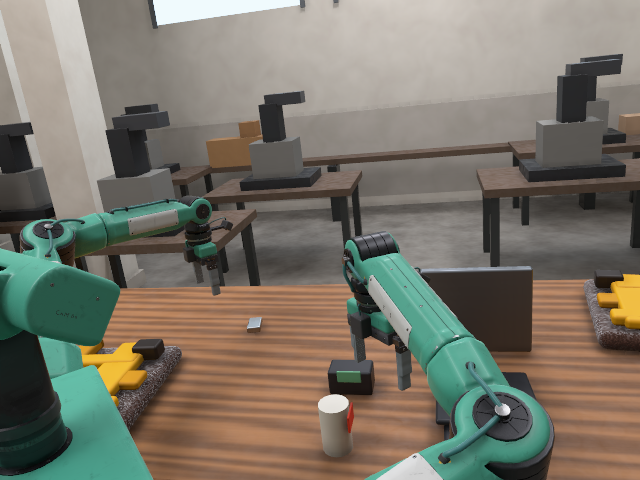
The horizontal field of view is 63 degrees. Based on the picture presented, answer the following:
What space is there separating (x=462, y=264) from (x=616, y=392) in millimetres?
3056

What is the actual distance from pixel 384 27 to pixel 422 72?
0.61 meters

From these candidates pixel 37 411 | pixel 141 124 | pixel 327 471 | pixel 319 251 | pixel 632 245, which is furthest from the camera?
pixel 319 251

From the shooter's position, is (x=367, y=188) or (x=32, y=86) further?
(x=367, y=188)

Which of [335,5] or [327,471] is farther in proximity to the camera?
[335,5]

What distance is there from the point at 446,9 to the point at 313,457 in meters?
5.30

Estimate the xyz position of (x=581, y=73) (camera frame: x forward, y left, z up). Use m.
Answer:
(3.425, -1.703, 1.084)

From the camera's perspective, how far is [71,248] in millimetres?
1087

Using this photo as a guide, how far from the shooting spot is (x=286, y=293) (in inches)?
70.92

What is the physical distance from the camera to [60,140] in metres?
3.81

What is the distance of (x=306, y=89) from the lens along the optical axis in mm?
5888

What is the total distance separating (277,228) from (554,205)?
2880 millimetres

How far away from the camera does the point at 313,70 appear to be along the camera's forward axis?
5.81m

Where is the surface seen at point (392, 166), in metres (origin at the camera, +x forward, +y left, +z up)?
(5.948, -0.820, 0.831)

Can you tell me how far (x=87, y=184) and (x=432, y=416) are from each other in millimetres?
3486

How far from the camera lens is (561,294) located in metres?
1.57

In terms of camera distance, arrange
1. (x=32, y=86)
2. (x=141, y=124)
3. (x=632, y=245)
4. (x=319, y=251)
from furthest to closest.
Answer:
(x=319, y=251) > (x=632, y=245) > (x=32, y=86) > (x=141, y=124)

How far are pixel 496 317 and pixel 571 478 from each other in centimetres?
43.5

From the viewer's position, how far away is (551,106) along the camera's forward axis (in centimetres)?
542.2

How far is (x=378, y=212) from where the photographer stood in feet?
19.19

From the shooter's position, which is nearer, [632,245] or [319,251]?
[632,245]

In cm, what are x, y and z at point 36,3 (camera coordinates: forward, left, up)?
(351.7, 189.6, 158.2)

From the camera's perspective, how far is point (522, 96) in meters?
5.45
